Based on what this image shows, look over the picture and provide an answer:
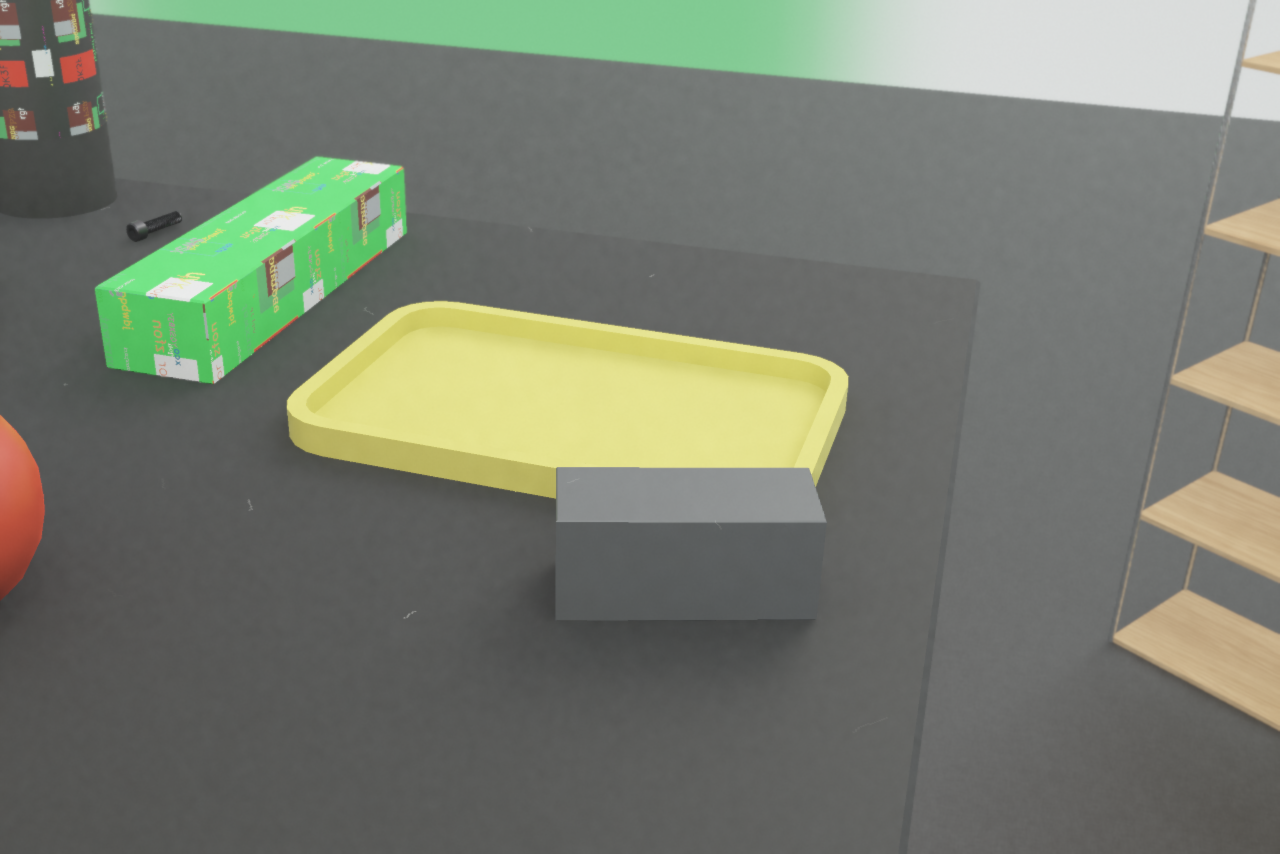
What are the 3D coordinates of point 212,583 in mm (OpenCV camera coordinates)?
(-127, 47, 422)

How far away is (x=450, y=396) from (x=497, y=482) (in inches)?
2.64

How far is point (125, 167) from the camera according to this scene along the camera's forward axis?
380.7cm

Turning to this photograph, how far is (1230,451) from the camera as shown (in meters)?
2.528

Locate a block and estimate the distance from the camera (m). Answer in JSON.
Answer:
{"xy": [687, 543], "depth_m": 0.400}

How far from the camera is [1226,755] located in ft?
5.860

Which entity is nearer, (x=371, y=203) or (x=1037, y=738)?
(x=371, y=203)

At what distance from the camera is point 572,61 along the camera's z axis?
16.648ft

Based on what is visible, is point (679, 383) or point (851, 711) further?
point (679, 383)

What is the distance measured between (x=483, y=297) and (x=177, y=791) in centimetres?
32.4

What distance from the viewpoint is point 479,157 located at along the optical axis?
157.05 inches

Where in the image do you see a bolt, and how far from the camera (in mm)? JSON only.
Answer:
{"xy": [150, 226], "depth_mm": 681}

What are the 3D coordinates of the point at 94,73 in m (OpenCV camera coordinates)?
(-0.269, -0.174, 0.697)

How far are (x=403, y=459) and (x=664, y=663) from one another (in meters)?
0.137

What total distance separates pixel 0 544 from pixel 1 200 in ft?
1.266

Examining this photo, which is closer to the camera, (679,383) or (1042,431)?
(679,383)

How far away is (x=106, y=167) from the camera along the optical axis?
0.718m

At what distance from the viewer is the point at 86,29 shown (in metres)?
0.686

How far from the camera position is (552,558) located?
0.440 metres
